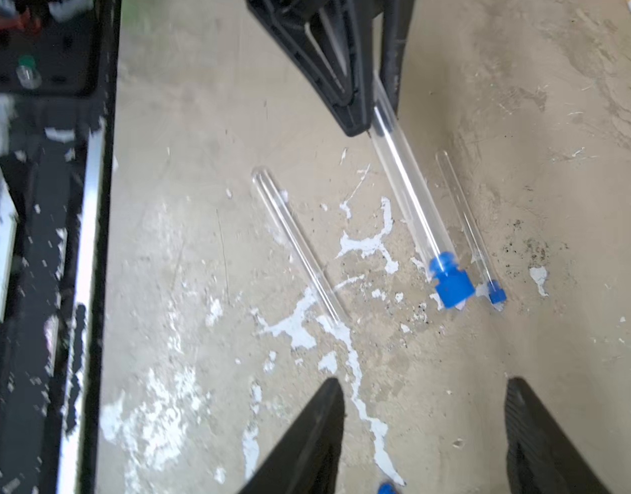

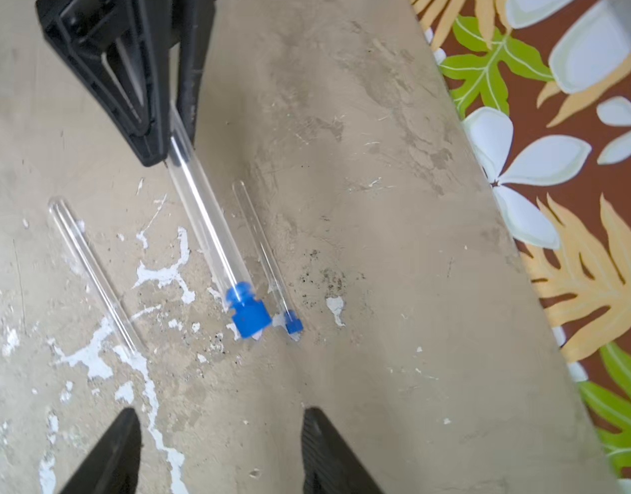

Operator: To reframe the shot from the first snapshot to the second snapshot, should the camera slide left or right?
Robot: Right.
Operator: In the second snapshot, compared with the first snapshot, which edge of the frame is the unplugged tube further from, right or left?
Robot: Right.
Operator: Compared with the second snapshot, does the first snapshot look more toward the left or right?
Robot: Left.
